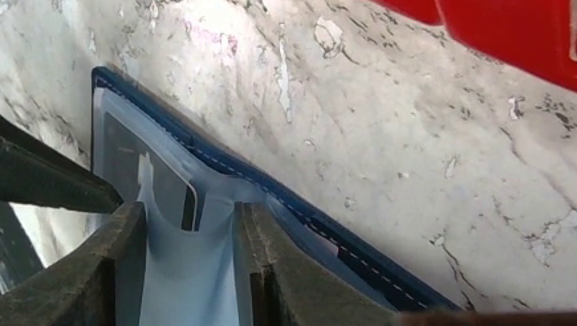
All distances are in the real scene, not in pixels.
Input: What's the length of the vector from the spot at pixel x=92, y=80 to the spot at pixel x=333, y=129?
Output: ~0.108 meters.
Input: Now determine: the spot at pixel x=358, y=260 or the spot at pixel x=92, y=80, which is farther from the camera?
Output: The spot at pixel x=92, y=80.
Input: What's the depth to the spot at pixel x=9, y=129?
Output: ~0.164 meters.
